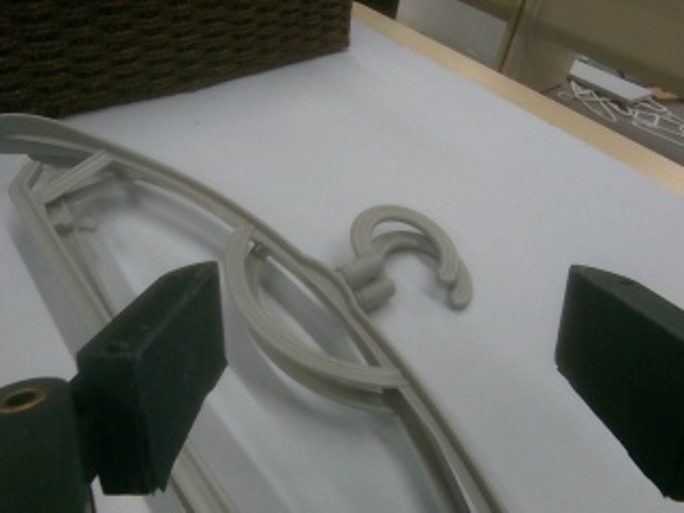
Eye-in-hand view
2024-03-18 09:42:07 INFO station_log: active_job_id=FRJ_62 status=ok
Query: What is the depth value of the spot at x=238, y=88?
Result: 40.5 cm
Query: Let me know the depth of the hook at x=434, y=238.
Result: 27.4 cm
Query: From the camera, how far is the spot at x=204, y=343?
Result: 8.6 cm
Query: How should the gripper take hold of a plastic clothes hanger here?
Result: Grip it gently near the neck.
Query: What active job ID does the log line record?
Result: The active job ID in the log is FRJ_62.
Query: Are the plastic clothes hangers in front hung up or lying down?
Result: Lying down.
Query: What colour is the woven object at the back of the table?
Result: The woven object is dark brown.
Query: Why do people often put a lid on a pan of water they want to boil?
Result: A lid keeps the heat in, so the water boils sooner.
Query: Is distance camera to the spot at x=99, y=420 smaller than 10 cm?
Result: Yep
